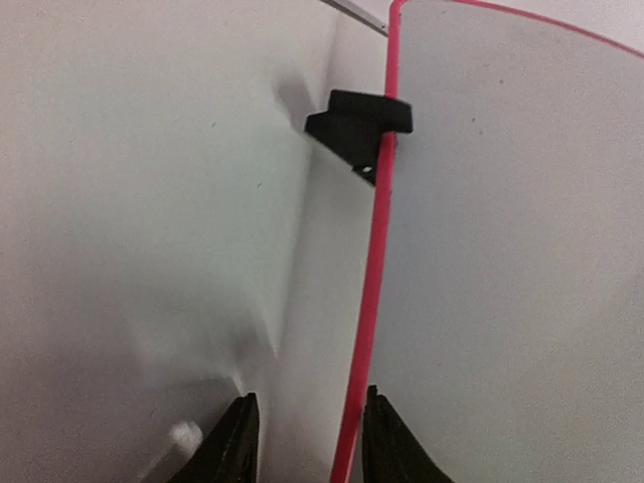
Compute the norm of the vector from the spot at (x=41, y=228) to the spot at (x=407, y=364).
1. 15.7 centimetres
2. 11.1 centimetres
2
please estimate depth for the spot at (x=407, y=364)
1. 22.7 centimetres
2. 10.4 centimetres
2
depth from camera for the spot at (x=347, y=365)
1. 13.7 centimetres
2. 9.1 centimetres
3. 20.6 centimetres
1
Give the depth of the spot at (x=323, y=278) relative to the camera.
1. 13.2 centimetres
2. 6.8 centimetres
1
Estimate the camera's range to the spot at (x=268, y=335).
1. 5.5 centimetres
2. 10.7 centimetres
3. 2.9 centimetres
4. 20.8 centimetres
2
